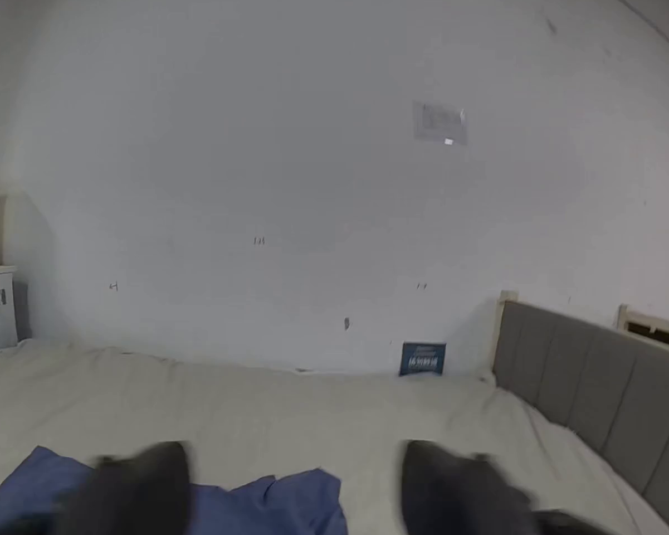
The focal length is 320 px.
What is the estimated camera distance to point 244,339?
113.7 cm

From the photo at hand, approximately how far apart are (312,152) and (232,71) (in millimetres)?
499

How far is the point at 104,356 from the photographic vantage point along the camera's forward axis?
0.928 m

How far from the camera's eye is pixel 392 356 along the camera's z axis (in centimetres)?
116.3

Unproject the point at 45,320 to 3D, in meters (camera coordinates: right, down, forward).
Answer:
(-1.417, 0.219, 1.104)

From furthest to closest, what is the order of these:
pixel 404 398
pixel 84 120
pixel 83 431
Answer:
pixel 84 120
pixel 404 398
pixel 83 431

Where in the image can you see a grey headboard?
(632, 397)

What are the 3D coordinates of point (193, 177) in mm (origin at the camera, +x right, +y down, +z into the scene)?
(-531, -359, 1114)

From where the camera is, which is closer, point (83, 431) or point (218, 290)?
point (83, 431)

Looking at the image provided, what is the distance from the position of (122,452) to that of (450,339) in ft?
3.734

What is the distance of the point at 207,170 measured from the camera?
1115 millimetres

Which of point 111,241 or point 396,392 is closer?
point 396,392

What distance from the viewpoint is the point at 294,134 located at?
112.4cm

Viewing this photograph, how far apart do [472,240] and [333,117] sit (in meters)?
0.702

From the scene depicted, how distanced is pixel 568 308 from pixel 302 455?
4.329 feet

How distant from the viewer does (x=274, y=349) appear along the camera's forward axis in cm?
114.3

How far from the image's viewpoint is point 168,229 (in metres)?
1.116

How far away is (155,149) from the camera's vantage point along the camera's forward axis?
1104 millimetres
